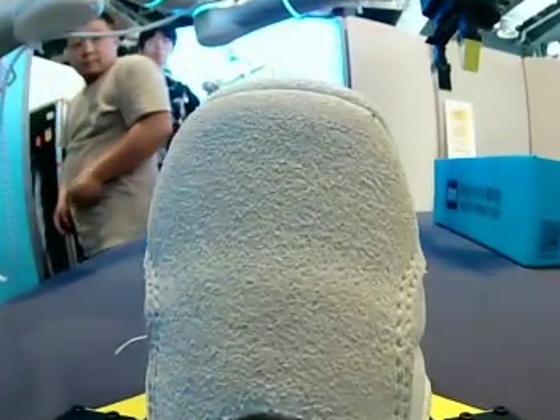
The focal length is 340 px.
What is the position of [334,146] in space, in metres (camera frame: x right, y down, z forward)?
(0.013, -0.015, 0.078)

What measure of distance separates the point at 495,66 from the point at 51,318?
2749 millimetres

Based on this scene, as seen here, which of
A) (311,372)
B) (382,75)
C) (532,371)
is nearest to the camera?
(311,372)

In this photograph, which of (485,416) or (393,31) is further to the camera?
(393,31)

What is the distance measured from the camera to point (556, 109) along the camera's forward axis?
1.72 metres

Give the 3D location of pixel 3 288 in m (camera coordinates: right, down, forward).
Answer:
(-1.935, 0.432, 1.717)

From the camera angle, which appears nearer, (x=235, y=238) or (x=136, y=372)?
(x=235, y=238)

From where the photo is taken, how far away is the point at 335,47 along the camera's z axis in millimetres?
1782

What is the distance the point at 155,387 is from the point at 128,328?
0.20 meters

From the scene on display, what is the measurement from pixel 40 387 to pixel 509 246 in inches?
20.46

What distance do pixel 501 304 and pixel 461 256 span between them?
17.3 centimetres

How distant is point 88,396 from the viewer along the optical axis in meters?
0.14

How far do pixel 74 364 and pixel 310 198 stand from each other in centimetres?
20.6

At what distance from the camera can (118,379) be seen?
0.17 m

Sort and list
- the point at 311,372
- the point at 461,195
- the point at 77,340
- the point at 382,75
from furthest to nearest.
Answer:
the point at 382,75 > the point at 461,195 > the point at 77,340 > the point at 311,372

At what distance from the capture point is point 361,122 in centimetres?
8.1

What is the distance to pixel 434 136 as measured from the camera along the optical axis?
6.737 ft

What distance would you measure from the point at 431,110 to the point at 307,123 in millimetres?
2294

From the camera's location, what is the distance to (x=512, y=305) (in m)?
0.24

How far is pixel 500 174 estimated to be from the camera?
0.41 m

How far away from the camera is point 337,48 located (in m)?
1.78

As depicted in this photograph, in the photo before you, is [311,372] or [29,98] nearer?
[311,372]

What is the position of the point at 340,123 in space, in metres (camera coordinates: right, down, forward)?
(0.014, -0.021, 0.080)
